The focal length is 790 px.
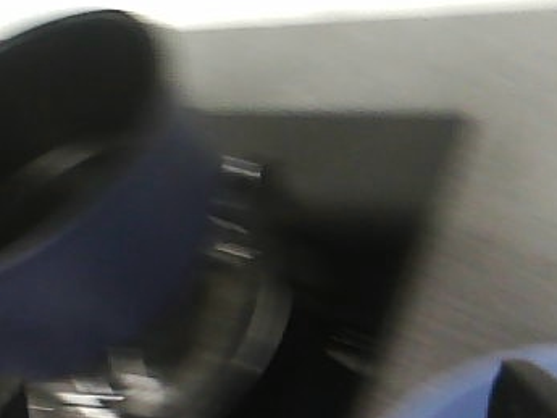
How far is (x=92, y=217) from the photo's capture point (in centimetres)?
28.7

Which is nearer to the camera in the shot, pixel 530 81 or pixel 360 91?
pixel 530 81

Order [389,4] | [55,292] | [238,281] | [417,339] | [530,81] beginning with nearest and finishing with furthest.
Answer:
[55,292], [417,339], [238,281], [530,81], [389,4]

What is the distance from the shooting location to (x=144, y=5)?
0.629 meters

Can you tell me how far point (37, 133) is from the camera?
15.61 inches

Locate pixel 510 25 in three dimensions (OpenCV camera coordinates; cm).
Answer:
(14.3, -11.3, 49.2)

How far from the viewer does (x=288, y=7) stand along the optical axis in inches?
22.81

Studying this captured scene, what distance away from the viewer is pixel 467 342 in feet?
1.176

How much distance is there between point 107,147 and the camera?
39.5 cm

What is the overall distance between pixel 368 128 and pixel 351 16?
0.409 ft

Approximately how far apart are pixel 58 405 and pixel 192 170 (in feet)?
0.466

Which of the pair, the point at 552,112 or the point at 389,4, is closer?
the point at 552,112

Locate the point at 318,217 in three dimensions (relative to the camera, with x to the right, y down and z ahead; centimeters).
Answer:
(2.2, 0.4, 43.8)

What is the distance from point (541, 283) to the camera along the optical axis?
0.366 metres

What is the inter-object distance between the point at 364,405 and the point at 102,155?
175mm

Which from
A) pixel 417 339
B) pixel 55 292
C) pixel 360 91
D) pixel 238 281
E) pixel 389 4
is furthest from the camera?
pixel 389 4

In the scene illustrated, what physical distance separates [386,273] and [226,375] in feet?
0.309

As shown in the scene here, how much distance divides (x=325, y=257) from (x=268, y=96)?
0.156m

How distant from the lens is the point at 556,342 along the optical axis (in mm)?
343

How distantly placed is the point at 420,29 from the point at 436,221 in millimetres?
164

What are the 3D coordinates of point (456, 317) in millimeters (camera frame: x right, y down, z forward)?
(83, 50, 370)

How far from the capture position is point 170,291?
33.1 centimetres

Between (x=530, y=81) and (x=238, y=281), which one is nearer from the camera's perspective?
(x=238, y=281)
